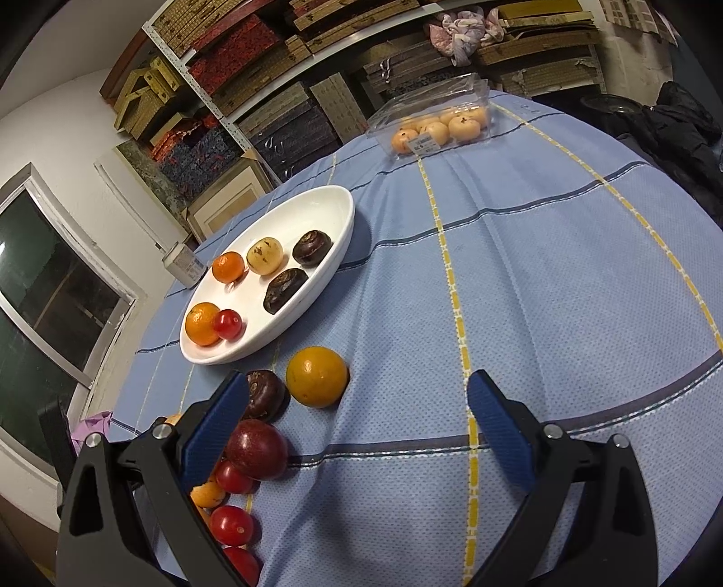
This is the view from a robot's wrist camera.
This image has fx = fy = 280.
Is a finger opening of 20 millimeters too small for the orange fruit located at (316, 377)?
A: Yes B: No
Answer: A: Yes
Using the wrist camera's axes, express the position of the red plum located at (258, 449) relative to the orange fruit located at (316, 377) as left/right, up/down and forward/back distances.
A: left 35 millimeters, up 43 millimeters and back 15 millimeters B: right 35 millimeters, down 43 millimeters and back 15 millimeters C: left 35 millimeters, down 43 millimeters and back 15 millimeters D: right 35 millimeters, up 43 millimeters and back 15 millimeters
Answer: C: left 35 millimeters, down 43 millimeters and back 15 millimeters
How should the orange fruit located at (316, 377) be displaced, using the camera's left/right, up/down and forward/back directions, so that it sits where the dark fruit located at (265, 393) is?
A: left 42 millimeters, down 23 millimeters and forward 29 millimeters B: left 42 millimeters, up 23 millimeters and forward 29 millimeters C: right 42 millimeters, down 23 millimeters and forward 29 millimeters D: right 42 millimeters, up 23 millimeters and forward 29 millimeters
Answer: A: left 42 millimeters, down 23 millimeters and forward 29 millimeters
